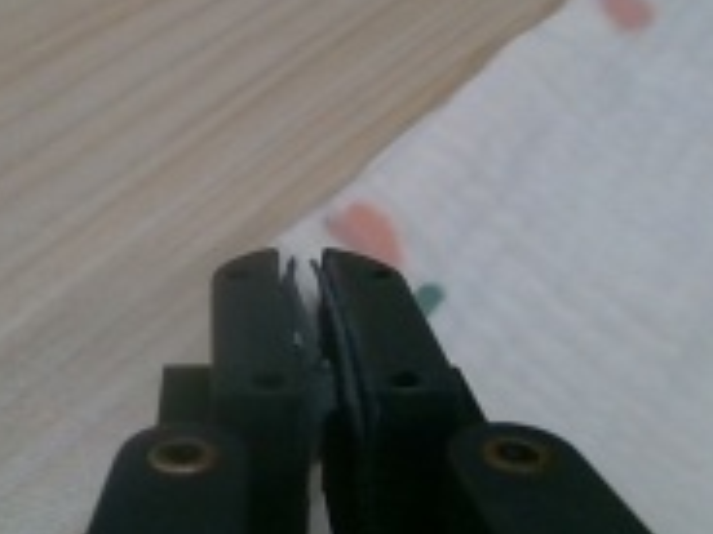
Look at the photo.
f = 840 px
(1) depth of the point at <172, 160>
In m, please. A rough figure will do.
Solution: About 0.14 meters
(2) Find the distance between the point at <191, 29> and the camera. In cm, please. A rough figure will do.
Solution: About 15 centimeters
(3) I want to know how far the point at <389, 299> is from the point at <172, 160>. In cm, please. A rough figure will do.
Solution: About 6 centimeters
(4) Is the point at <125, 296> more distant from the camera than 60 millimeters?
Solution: Yes
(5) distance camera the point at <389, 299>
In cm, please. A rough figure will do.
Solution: About 9 centimeters
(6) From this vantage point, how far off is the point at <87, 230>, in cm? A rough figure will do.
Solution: About 12 centimeters
